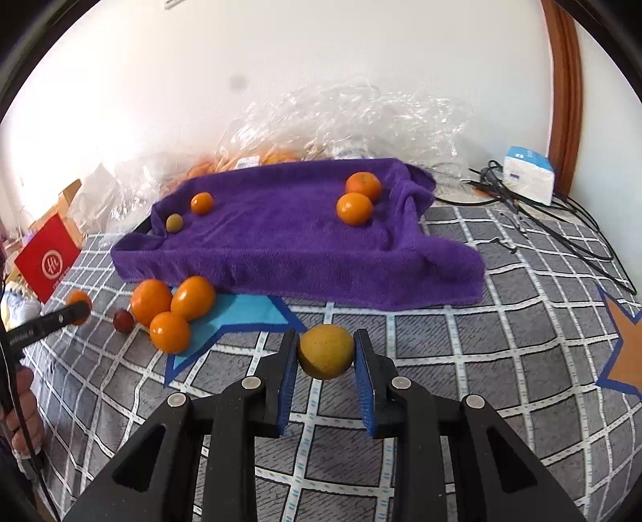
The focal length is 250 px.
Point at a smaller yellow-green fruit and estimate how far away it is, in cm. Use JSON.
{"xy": [326, 351], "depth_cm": 9.8}
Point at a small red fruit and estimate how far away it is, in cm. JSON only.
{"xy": [123, 320], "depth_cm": 16.4}
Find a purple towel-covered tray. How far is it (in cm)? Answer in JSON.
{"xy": [281, 237], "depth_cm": 24.0}
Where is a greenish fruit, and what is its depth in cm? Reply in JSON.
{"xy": [175, 222], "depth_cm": 27.4}
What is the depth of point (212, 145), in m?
0.462
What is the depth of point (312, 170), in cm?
31.8
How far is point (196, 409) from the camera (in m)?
0.063
